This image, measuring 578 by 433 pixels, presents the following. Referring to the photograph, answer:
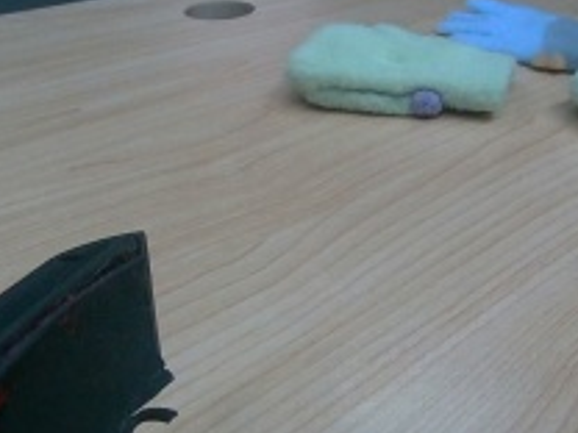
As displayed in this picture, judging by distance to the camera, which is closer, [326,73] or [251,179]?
[251,179]

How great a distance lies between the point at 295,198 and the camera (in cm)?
24.0

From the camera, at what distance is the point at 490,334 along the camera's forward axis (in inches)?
6.74

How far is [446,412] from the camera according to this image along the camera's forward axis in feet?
0.493

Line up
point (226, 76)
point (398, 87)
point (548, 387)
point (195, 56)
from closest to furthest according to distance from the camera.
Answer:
point (548, 387) < point (398, 87) < point (226, 76) < point (195, 56)

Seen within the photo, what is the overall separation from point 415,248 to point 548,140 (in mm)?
108

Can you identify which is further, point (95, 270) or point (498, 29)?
point (498, 29)

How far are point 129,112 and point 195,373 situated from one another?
0.596 ft

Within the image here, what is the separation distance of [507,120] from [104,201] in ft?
0.610

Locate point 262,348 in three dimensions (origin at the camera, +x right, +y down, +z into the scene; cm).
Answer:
(-0.7, 3.8, 17.5)

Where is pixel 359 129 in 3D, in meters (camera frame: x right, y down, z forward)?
(0.034, -0.041, 0.287)

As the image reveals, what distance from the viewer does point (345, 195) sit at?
0.239 meters

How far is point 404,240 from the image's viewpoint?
0.212 metres

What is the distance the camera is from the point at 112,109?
0.319 m

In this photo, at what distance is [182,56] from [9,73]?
93 millimetres

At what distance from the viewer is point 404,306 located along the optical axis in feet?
0.604

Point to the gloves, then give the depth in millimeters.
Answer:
(398, 70), 291 millimeters

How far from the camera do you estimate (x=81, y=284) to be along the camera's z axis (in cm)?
7.9
